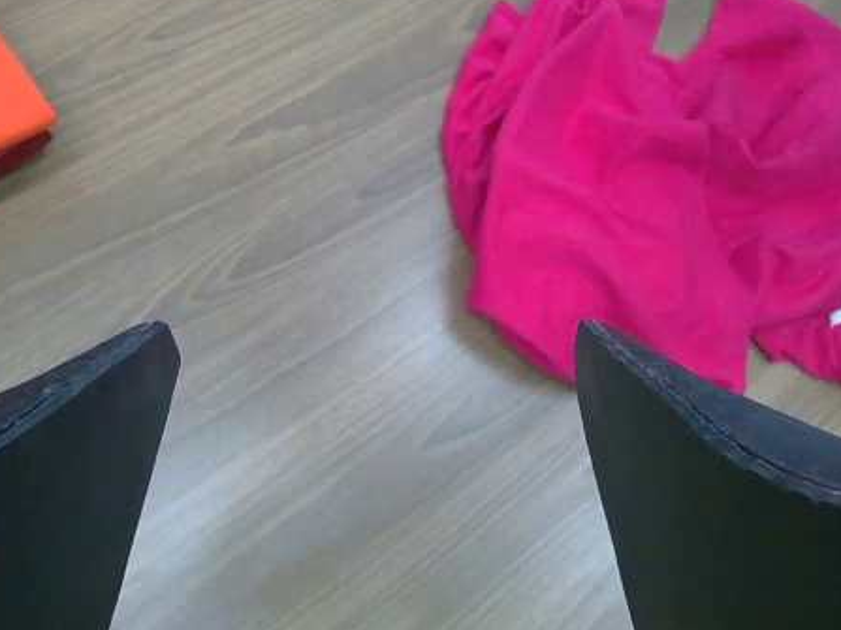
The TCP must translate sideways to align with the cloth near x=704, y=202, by 8.3 in to the right.
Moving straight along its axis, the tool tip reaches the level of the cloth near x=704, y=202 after 10.1 in.
